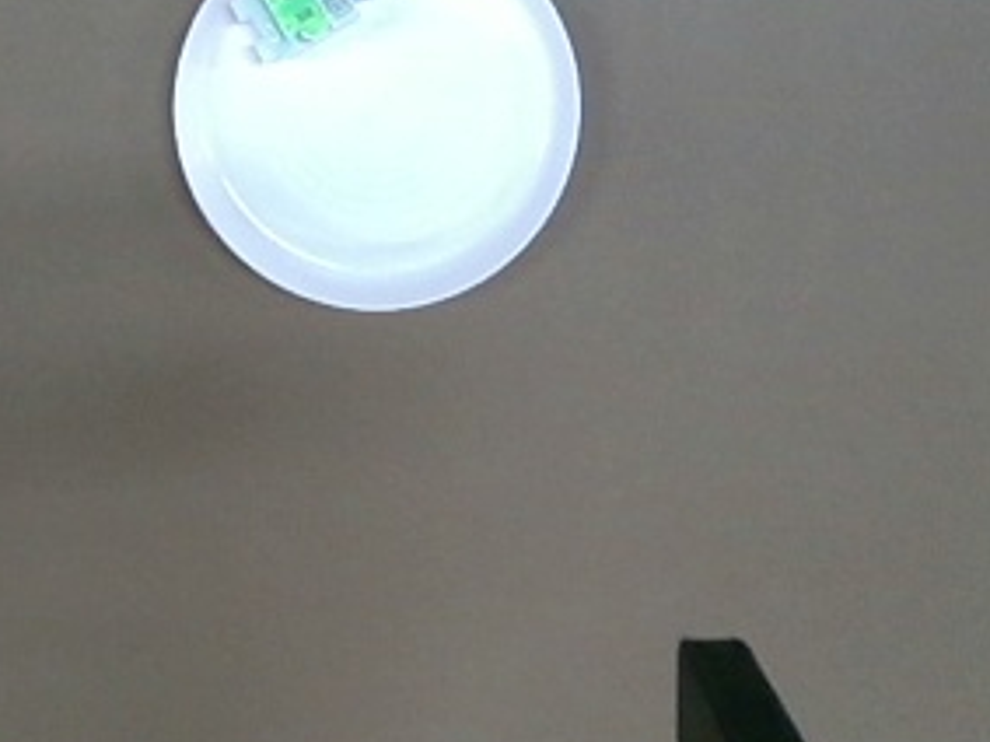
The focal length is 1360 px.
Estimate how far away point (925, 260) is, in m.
0.641
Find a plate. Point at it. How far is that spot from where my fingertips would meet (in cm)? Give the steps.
Where the fingertips would meet: pixel (279, 670), depth ~ 16.4 cm
Plate: pixel (379, 169), depth ~ 63.3 cm
Forward = object depth - fingertip depth = 63.3 - 16.4 = 46.9 cm
Right of the fingertips ~ 1.6 cm
Down from the fingertips ~ -6.3 cm
Distance = sqrt(forward**2 + right**2 + down**2) = sqrt(46.9**2 + 1.6**2 + (-6.3)**2) = 47.3 cm
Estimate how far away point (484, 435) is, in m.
0.652
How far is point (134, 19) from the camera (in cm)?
62.6
